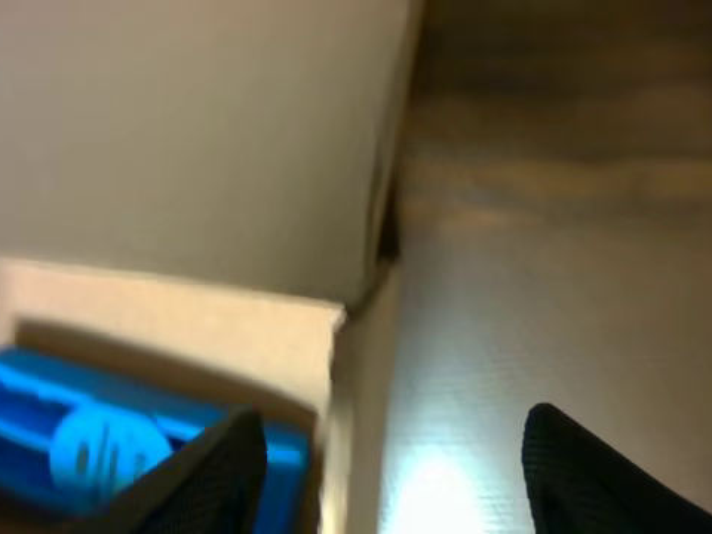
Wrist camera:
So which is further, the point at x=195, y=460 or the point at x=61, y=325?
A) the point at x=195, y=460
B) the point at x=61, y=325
B) the point at x=61, y=325
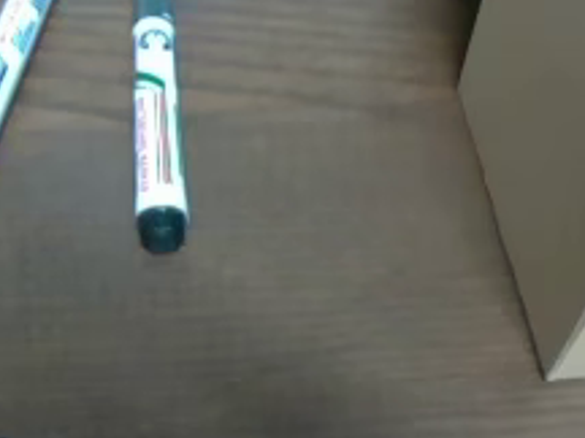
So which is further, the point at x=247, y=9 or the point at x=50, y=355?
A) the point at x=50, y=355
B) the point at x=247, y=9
B) the point at x=247, y=9
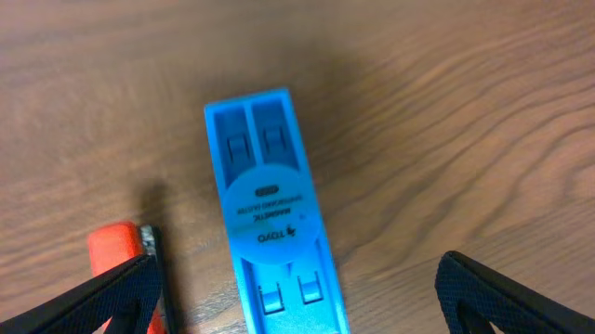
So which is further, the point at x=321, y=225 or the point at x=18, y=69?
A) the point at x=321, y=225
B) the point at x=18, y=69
B) the point at x=18, y=69
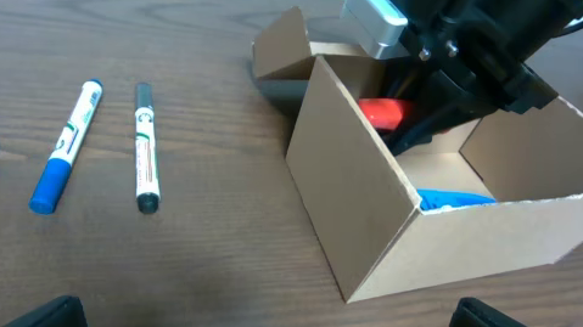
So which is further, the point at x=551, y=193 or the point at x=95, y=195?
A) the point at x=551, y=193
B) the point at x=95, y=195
A) the point at x=551, y=193
